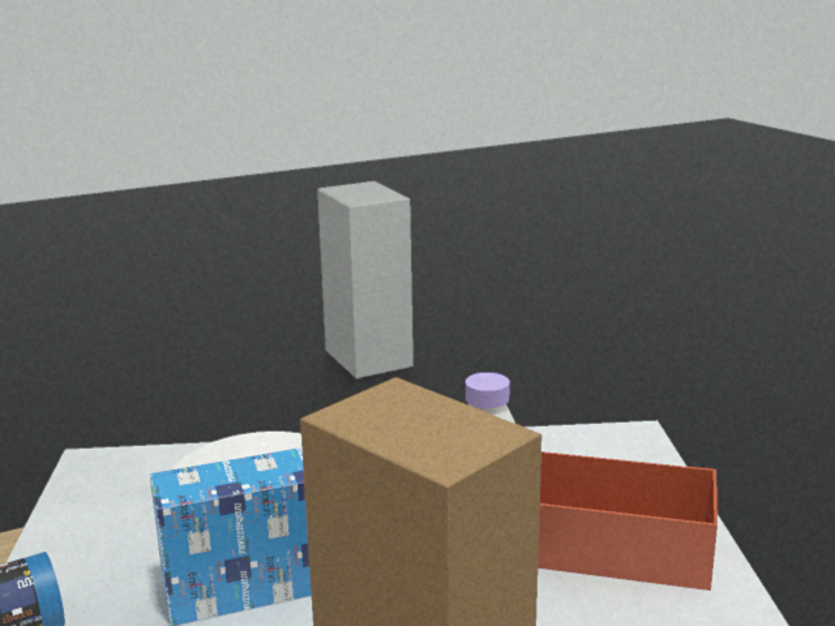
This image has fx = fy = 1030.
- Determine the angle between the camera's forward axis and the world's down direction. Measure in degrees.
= 69
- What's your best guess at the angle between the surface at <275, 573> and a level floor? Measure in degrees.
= 90
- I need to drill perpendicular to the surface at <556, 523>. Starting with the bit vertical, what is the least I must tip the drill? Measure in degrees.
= 90
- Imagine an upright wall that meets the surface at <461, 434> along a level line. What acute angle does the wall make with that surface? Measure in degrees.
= 90
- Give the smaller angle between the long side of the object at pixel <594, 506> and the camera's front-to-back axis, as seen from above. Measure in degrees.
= 75
